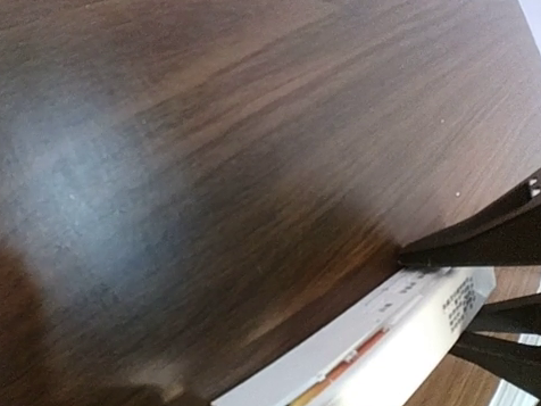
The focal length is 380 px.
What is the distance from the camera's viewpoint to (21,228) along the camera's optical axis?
7.8 centimetres

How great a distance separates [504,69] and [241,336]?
339 millimetres

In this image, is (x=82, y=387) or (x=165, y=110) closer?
(x=82, y=387)

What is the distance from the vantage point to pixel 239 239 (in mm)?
114

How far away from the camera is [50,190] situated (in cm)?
8.4

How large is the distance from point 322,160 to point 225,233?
48 mm

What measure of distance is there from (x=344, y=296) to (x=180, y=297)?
65 millimetres

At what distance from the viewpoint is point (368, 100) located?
160mm

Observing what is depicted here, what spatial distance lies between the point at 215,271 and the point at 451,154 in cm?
15.9

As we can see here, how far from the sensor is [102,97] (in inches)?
3.70

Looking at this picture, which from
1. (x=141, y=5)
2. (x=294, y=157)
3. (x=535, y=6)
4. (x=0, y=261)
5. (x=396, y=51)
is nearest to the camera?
(x=0, y=261)

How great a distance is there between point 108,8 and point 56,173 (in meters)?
0.052

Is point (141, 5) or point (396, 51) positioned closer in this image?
point (141, 5)

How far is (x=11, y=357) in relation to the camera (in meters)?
0.072

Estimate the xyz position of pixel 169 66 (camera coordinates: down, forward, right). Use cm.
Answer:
(-4.1, 10.7, -3.0)

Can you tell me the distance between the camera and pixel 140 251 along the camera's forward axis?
96 mm

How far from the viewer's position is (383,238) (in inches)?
6.07

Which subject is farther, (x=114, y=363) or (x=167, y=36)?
(x=167, y=36)

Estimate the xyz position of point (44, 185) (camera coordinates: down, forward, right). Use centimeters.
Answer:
(-0.5, 8.3, -5.5)

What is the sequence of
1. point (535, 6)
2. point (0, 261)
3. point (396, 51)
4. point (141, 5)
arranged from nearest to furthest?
point (0, 261) < point (141, 5) < point (396, 51) < point (535, 6)

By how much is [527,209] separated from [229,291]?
97 millimetres

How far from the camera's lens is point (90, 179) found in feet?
0.295

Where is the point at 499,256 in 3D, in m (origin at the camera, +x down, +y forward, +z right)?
(0.017, 0.114, 0.078)
